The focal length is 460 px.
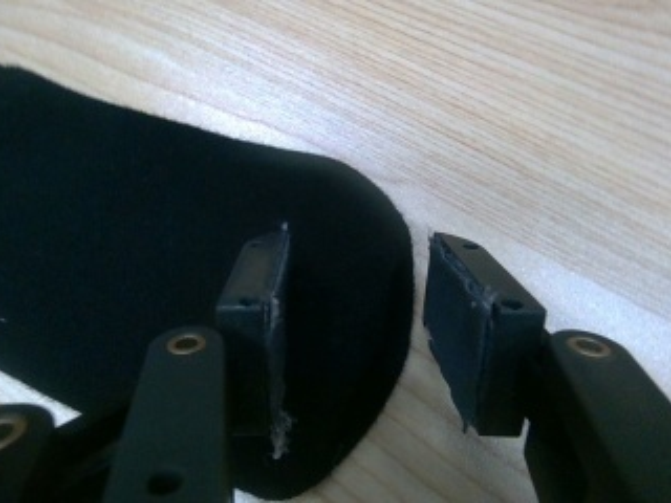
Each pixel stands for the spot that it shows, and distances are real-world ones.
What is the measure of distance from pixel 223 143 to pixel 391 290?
6.7cm

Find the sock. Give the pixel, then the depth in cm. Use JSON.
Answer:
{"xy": [78, 242], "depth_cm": 12.0}

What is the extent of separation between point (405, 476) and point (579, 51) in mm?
128

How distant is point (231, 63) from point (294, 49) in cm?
2.0

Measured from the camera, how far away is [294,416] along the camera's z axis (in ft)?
0.28

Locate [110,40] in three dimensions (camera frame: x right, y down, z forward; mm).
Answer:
(-73, -69, 144)

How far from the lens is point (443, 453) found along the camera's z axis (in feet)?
0.33

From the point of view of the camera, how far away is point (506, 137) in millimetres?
128

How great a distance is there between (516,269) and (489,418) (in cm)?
5.1

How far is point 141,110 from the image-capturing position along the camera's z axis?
13.4cm

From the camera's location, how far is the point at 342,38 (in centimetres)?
14.1

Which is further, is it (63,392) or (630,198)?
(630,198)

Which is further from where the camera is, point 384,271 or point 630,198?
point 630,198

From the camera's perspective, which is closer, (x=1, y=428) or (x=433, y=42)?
(x=1, y=428)

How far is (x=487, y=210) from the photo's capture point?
121mm

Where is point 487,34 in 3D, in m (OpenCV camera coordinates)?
(0.046, -0.066, 0.140)

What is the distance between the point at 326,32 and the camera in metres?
0.14

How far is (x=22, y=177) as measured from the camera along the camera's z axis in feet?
0.42
